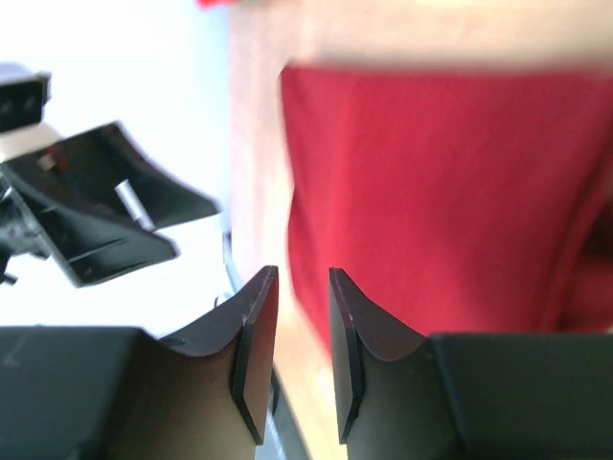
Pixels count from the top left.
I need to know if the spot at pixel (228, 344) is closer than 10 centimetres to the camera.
Yes
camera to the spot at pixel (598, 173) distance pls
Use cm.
11.3
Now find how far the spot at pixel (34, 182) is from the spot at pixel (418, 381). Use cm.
28.4
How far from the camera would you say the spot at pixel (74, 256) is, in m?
0.268
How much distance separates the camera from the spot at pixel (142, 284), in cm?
85.3
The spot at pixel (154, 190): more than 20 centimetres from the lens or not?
Yes
